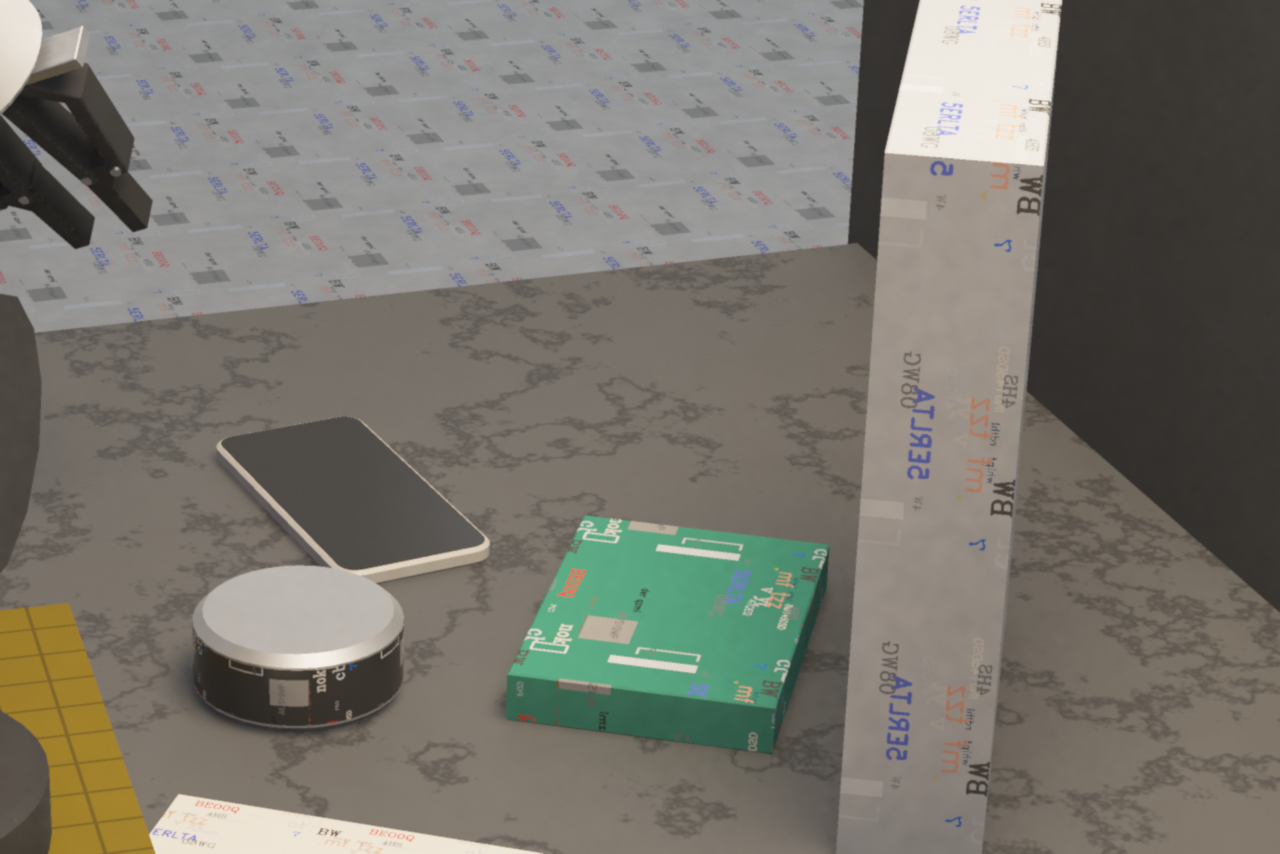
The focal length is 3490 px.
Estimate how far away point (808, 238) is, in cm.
419.1
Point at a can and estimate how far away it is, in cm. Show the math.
Location: (298, 648)
Opposite edges: (193, 649), (403, 649)
Apparent size = 403 − 193 = 210 px
Actual size ≈ 8.4 cm
Depth = focal length × actual size / apparent size = 3490 × 8.4 / 210 = 139.6 cm
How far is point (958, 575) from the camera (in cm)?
126.1
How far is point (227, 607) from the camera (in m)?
1.41
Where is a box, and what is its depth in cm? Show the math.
Location: (671, 634)
Opposite edges: (536, 615), (805, 650)
Apparent size = √((805 − 536)² + (650 − 615)²) = 271 px
Actual size ≈ 11.1 cm
Depth = focal length × actual size / apparent size = 3490 × 11.1 / 271 = 142.9 cm
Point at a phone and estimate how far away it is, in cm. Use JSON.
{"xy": [352, 500], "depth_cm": 156.0}
